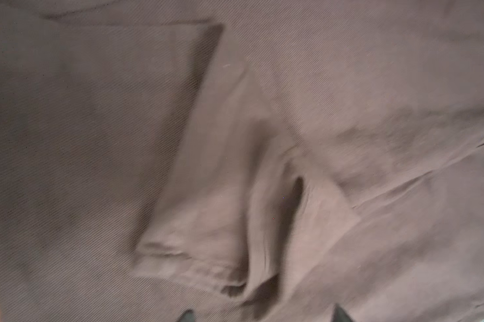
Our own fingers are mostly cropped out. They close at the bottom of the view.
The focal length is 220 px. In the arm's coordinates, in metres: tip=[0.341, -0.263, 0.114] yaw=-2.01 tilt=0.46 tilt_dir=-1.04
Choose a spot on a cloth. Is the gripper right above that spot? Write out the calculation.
Cloth: pixel (364, 90)
Going straight down, the gripper lands at: (232, 246)
Error right in the picture ≈ 0.126 m
Error up in the picture ≈ 0.128 m
Picture right, in the arm's axes = (cos(yaw), sin(yaw)) = (cos(-2.01), sin(-2.01)) = (-0.425, -0.905)
Picture up, in the arm's axes = (-sin(yaw), cos(yaw)) = (0.905, -0.425)
Move = error right * picture right + error up * picture up = 0.126 * (-0.425, -0.905) + 0.128 * (0.905, -0.425) = (0.062, -0.168) m
Target = tip + move = (0.341, -0.263) + (0.062, -0.168) = (0.403, -0.431) m
Distance to move = sqrt(0.062^2 + (-0.168)^2) = 0.179 m
Lined up (within 0.02 m)? 0.179 >= 0.02, so no
